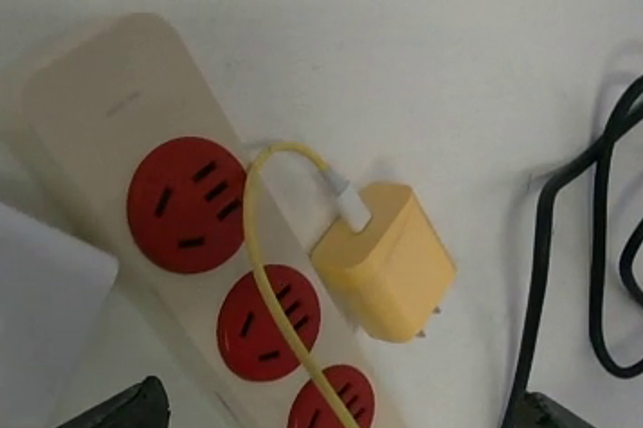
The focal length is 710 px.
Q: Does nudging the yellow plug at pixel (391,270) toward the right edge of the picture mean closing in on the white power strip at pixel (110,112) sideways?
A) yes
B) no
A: B) no
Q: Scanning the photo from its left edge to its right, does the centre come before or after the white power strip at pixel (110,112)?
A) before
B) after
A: B) after
